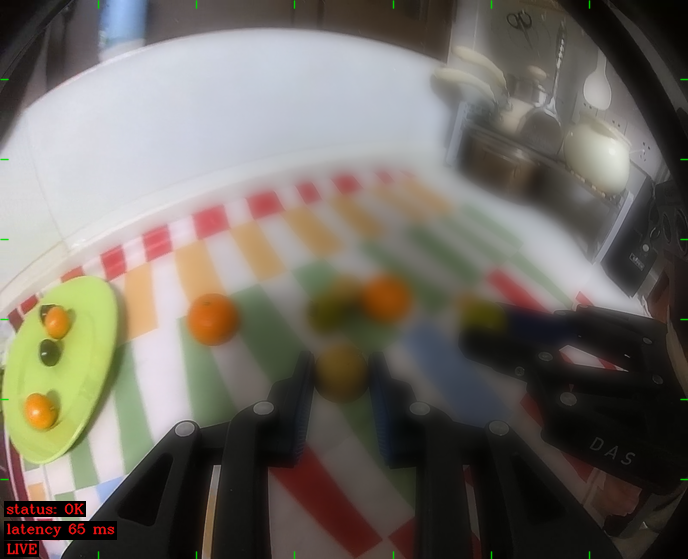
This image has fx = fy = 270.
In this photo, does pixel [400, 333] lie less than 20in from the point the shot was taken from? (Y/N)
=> Y.
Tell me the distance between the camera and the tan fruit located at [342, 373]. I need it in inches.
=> Looks like 4.2in.
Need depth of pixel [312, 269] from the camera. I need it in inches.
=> Looks like 10.1in.
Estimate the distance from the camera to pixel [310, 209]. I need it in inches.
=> About 13.2in from the camera.
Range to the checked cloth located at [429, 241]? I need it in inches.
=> I'd estimate 12.1in.
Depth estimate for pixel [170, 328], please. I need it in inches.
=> It's roughly 7.6in from the lens.
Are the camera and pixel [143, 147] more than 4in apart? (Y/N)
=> Y.
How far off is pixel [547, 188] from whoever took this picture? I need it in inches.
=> Pixel [547, 188] sits about 19.6in away.
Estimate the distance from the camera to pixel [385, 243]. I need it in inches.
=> Pixel [385, 243] sits about 11.6in away.
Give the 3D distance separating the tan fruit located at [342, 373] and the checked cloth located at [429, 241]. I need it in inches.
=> Looks like 9.8in.
